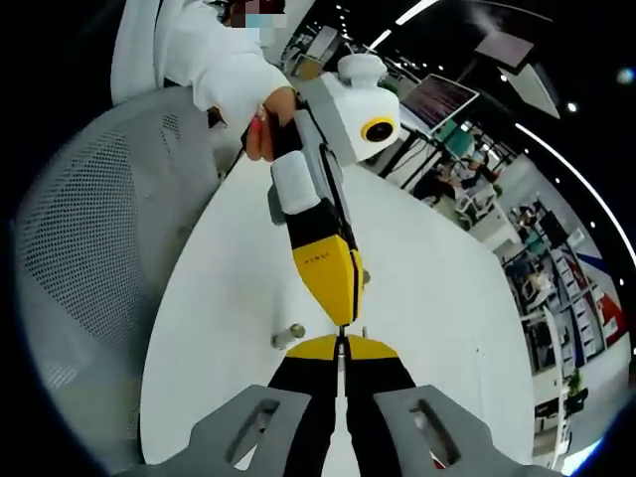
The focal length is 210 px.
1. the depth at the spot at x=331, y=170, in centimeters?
16.1 cm
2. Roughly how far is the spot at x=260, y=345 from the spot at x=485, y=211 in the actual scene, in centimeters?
366.6 cm
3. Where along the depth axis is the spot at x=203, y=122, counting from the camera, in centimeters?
21.2 cm
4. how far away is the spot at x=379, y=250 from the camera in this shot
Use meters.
0.382 m
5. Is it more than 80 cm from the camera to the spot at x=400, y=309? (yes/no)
no
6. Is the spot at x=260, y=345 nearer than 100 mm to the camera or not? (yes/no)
no
